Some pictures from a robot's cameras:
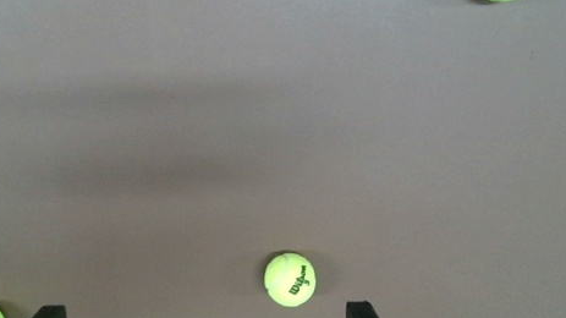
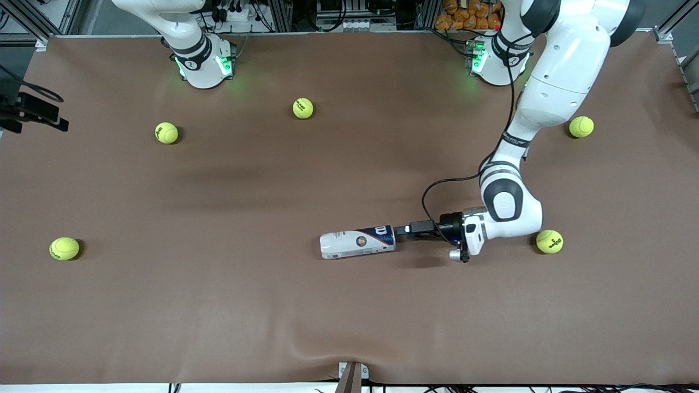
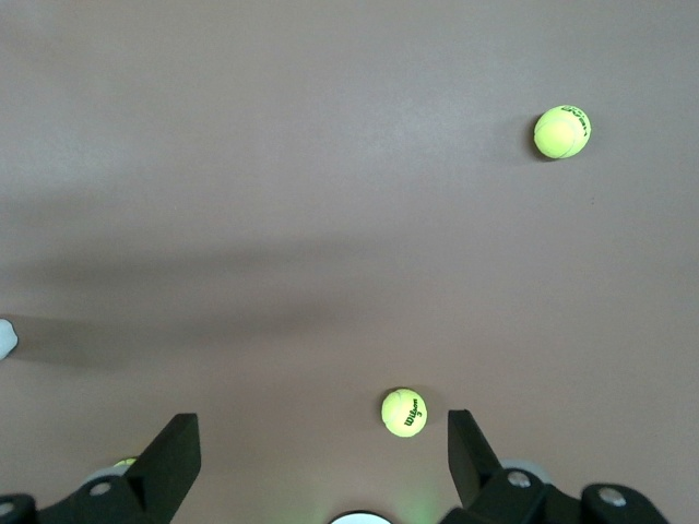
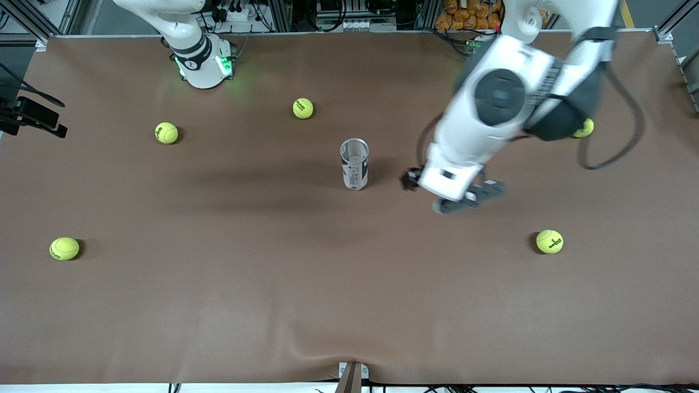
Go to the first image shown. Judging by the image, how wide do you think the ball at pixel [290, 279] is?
around 6.9 cm

